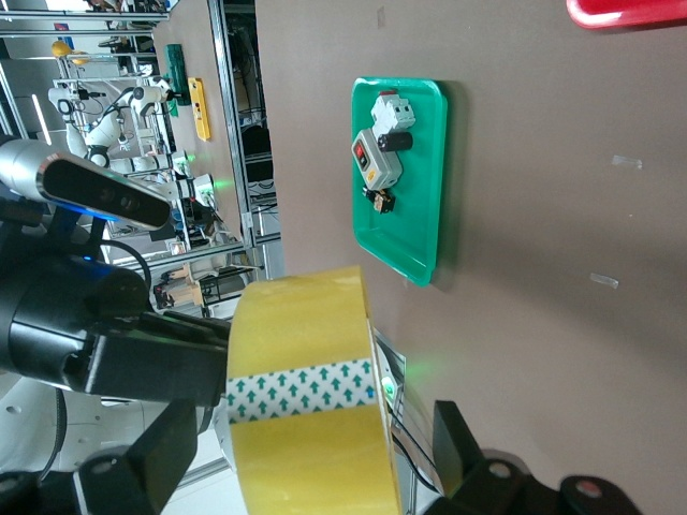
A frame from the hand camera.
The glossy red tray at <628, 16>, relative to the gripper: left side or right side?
Right.
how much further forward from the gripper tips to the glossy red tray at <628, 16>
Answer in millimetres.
Roughly 215 millimetres.
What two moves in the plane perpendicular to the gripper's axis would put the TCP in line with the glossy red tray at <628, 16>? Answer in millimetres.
Right: 254 millimetres, up: 243 millimetres.
